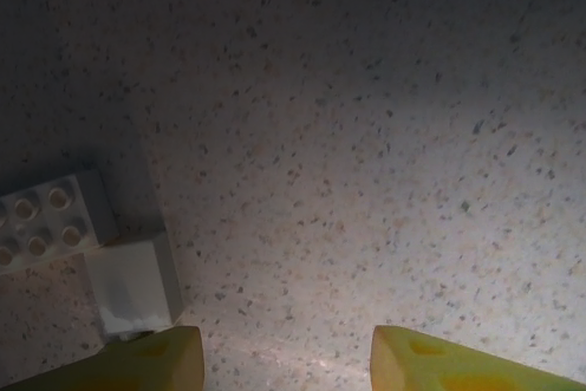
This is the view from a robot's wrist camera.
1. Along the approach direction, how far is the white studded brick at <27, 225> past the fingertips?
9.3 centimeters.
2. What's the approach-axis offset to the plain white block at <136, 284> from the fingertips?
8.4 centimeters.
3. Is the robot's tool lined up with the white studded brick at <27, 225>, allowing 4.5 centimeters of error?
No.
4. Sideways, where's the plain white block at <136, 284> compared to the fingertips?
Left 6.1 centimeters.
